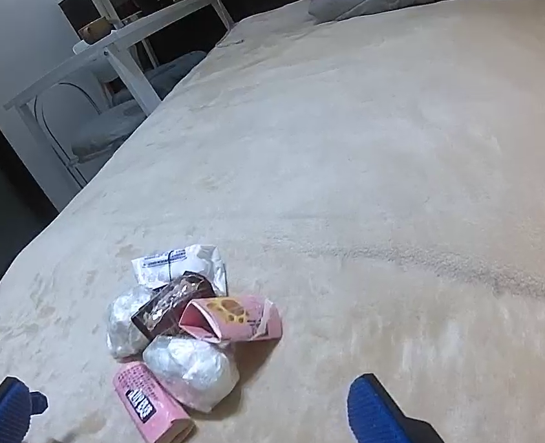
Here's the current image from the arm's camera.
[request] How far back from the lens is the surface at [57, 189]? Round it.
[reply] Around 175 cm.
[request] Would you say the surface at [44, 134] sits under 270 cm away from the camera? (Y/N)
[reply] Y
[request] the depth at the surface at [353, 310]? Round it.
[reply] Somewhere near 27 cm.
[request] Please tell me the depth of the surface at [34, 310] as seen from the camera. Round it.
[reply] About 41 cm from the camera.
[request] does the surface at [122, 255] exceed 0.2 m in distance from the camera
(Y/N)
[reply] Y
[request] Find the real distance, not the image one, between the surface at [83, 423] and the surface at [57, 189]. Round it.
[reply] 178 cm
